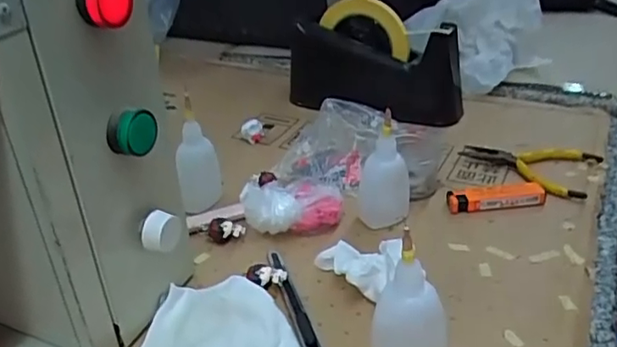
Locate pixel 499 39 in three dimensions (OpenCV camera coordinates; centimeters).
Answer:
(24.2, -17.0, 74.8)

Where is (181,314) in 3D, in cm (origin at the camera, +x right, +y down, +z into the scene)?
(-8.6, 9.6, 40.2)

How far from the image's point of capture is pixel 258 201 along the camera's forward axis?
1.586 ft

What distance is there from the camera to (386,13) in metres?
0.67

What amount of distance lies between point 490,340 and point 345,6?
432mm

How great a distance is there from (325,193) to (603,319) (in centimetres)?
22.4

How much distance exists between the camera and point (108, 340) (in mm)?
378

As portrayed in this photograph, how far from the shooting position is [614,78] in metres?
0.82

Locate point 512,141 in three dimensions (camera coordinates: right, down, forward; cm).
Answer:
(20.8, -3.2, 60.2)

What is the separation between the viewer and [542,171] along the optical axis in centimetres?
55.3

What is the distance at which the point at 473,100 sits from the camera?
720 mm

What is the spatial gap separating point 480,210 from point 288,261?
0.563ft

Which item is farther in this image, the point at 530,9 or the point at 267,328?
the point at 530,9

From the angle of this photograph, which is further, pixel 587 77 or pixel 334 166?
pixel 587 77

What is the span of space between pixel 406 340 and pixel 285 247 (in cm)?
16.4

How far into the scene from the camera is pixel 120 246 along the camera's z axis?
1.252 feet

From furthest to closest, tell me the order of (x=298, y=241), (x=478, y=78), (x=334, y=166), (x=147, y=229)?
(x=478, y=78) > (x=334, y=166) > (x=298, y=241) > (x=147, y=229)

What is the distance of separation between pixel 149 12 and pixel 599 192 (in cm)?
68.5

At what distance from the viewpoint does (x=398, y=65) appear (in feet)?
2.20

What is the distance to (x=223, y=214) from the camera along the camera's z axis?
50.6cm

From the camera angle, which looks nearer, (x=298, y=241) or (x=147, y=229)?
(x=147, y=229)

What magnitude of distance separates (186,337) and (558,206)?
323 millimetres

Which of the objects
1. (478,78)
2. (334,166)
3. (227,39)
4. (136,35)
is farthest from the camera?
(227,39)
